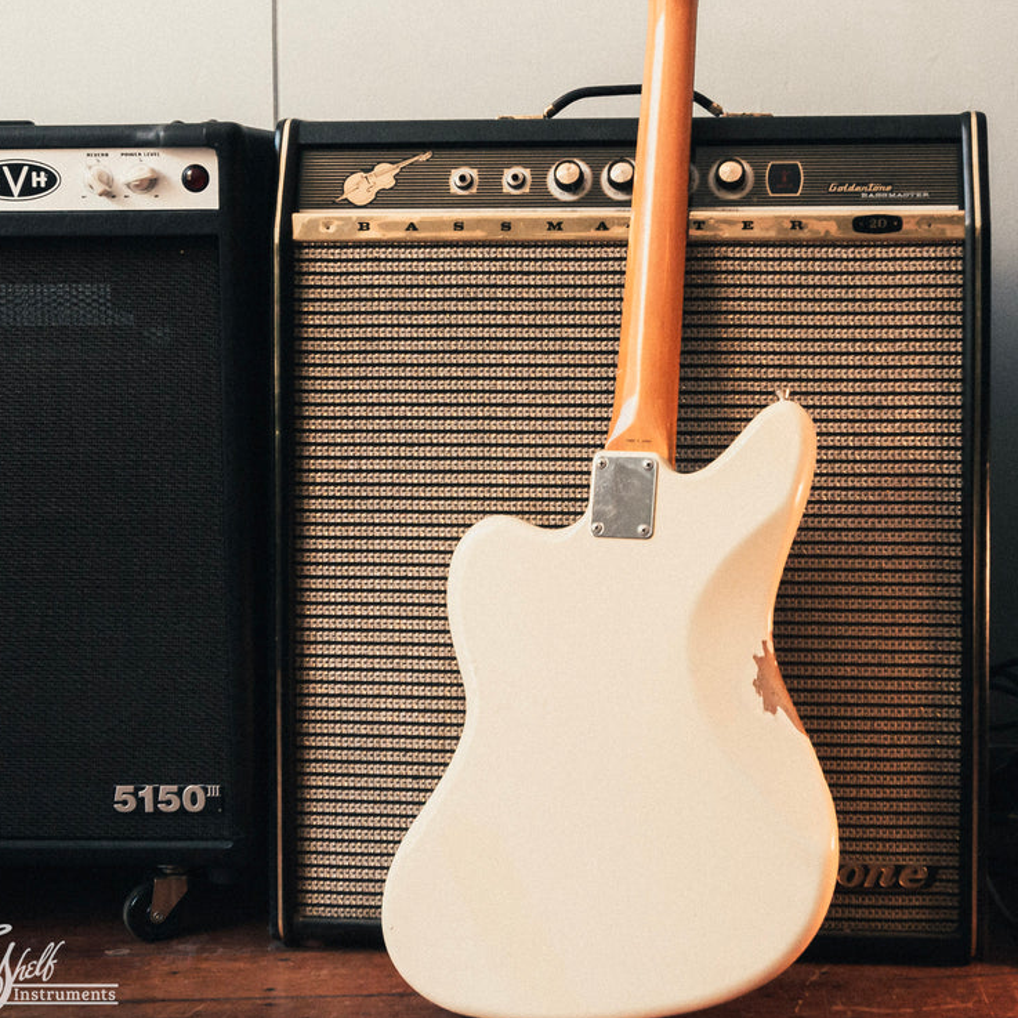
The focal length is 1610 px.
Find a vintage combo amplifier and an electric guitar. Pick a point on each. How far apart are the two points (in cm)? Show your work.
Vintage combo amplifier: pixel (525, 409), depth ~ 145.9 cm
Electric guitar: pixel (629, 649), depth ~ 131.5 cm
Gap in the image plane ~ 21.4 cm
Depth gap = 145.9 - 131.5 = 14.4 cm
Distance = sqrt(gap in the image plane**2 + depth gap**2) = sqrt(21.4**2 + 14.4**2) = 25.8 cm
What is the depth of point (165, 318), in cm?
145.8
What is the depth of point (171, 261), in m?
1.457
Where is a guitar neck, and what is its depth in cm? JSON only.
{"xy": [656, 227], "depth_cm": 139.8}
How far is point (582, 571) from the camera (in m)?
1.342
